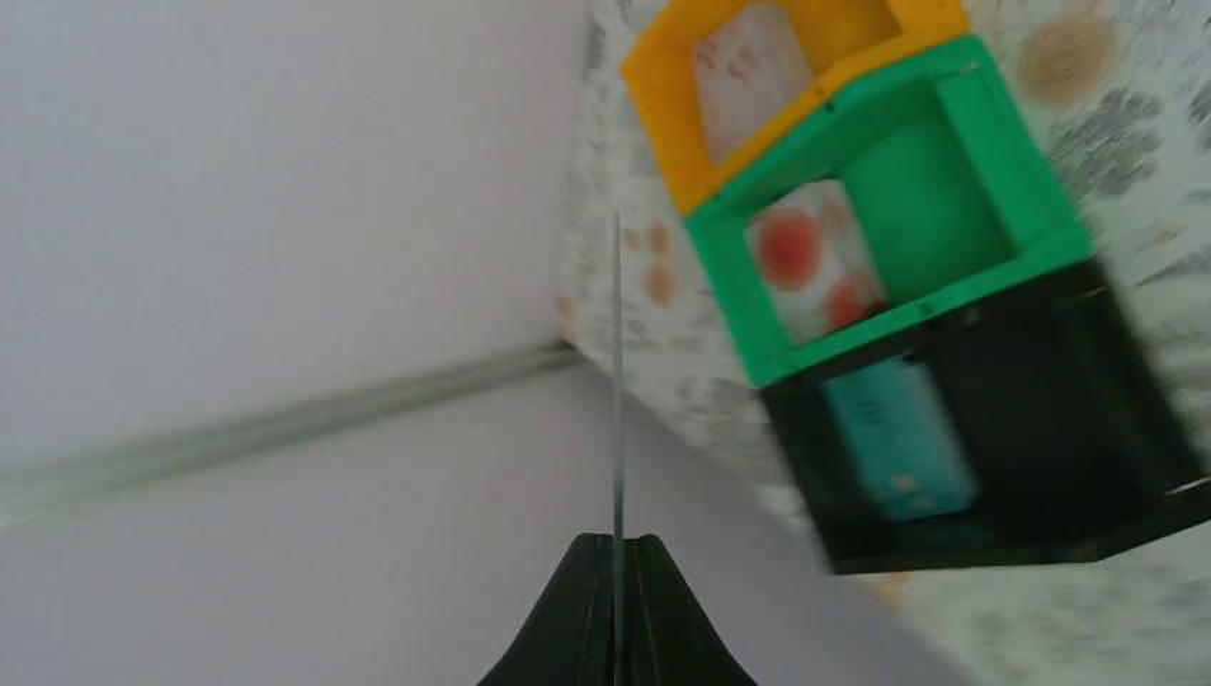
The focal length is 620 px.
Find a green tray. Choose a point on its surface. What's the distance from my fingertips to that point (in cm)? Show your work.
Where the fingertips would meet: pixel (619, 565), depth ≈ 9.5 cm
Green tray: pixel (918, 136), depth ≈ 35.3 cm
Ahead = object depth - fingertip depth = 35.3 - 9.5 = 25.8 cm
Right of the fingertips ≈ 17.7 cm
Down from the fingertips ≈ -15.2 cm
Total distance = √(ahead² + right² + down²) = √(25.8² + 17.7² + (-15.2)²) = 34.8 cm
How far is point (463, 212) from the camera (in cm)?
57.6
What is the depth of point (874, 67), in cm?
30.0
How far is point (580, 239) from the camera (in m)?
0.640
